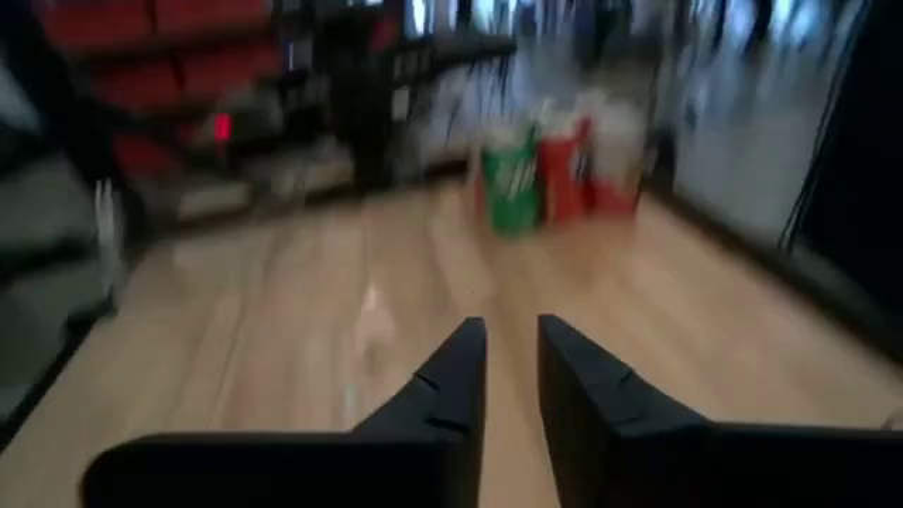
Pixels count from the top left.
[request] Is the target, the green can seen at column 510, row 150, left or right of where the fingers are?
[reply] Right, no doubt.
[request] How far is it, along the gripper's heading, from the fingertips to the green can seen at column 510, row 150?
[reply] Roughly 424 mm ahead of the tips.
